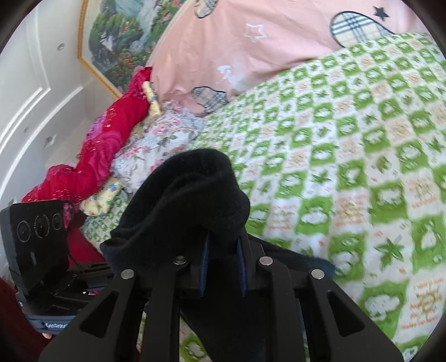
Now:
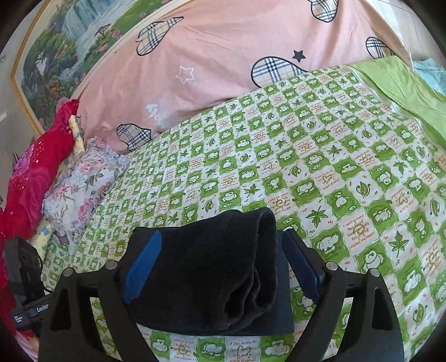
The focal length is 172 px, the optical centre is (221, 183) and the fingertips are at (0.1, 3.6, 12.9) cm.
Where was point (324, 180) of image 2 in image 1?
[417, 192]
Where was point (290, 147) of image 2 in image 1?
[381, 126]
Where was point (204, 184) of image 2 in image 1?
[269, 159]
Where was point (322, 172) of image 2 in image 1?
[417, 177]
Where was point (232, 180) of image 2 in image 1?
[301, 159]
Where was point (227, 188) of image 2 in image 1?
[293, 168]
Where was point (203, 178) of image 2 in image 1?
[270, 151]
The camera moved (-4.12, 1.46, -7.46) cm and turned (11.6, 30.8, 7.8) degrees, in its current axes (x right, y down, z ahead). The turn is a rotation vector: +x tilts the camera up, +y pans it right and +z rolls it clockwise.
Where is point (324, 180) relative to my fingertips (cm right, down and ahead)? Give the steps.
Match in image 1: (417, 192)
Lens distortion: too large to triangulate
Depth ≈ 21.9 cm
Right of the camera ≈ 15.2 cm
Down from the camera ≈ -0.4 cm
Offset = (right, down, depth) - fingertips = (15.2, -0.4, 21.9) - (0.1, 3.6, 12.9) = (15.1, -4.0, 9.0) cm
If I closed now, would that point be between the fingertips? no
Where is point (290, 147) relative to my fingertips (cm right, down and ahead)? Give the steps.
Match in image 1: (381, 126)
Lens distortion: too large to triangulate
Depth ≈ 31.3 cm
Right of the camera ≈ 13.7 cm
Down from the camera ≈ -7.1 cm
Offset = (right, down, depth) - fingertips = (13.7, -7.1, 31.3) - (0.1, 3.6, 12.9) = (13.6, -10.7, 18.4) cm
If I closed now, would that point be between the fingertips? no
